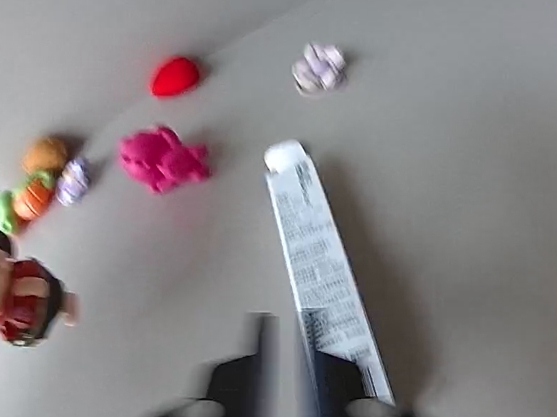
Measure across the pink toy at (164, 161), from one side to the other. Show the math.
Actual span ≈ 4.3 cm
Edges: (156, 128), (171, 189)
Apparent span = √((171 − 156)² + (189 − 128)²) = 63 px
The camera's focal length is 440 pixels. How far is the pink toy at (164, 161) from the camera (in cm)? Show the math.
Distance from the camera = focal length × actual span / apparent span = 440 × 4.3 / 63 = 30.0 cm
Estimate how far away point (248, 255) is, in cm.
24.0
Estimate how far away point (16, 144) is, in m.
0.360
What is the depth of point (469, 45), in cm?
28.9
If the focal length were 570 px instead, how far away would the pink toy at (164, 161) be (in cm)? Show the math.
Distance from the camera = focal length × actual span / apparent span = 570 × 4.3 / 63 = 38.9 cm
